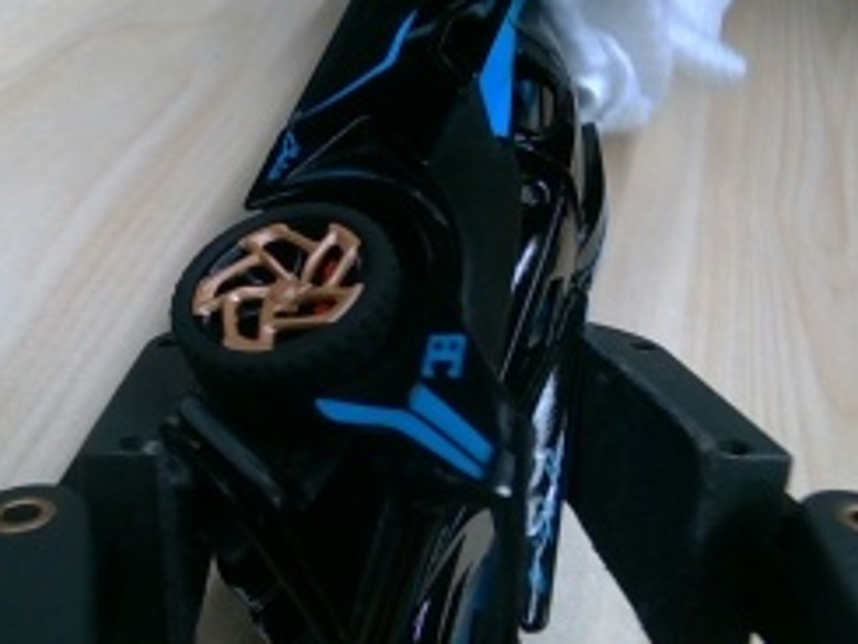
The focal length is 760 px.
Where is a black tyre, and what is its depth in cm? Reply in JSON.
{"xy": [288, 285], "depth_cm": 8.1}
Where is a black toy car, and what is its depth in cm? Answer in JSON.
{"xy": [376, 309], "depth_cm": 7.7}
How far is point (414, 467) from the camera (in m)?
0.07
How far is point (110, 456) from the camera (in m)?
0.07
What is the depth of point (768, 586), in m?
0.07
